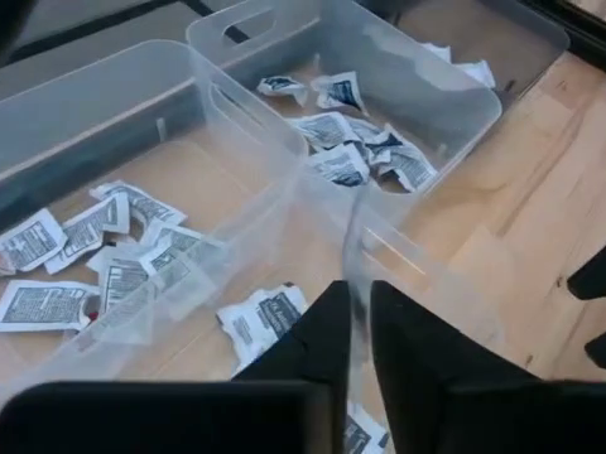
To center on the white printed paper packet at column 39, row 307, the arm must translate left.
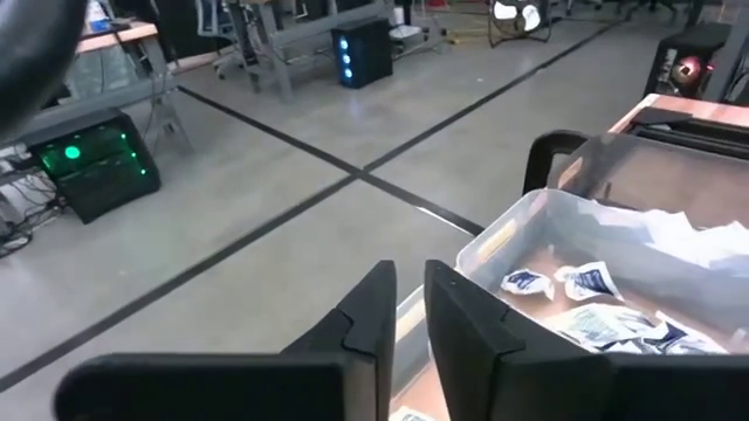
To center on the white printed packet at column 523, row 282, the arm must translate right.
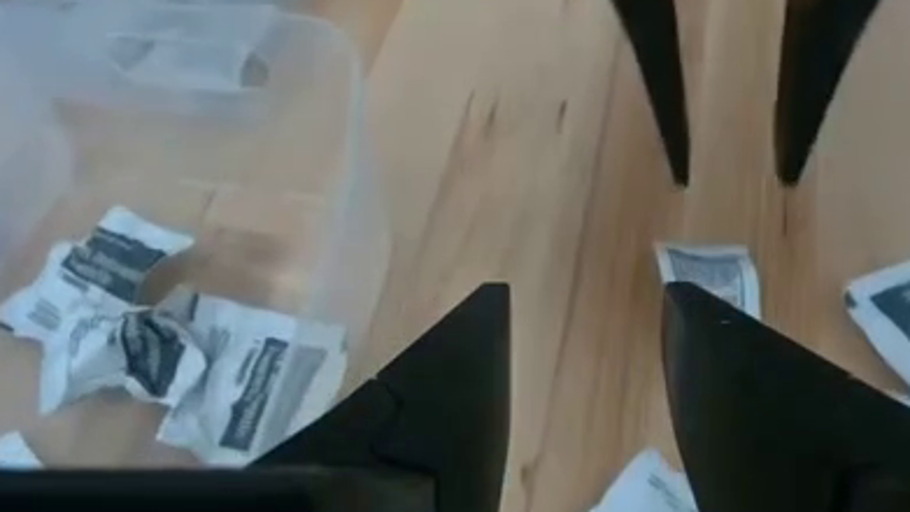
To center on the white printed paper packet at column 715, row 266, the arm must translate right.
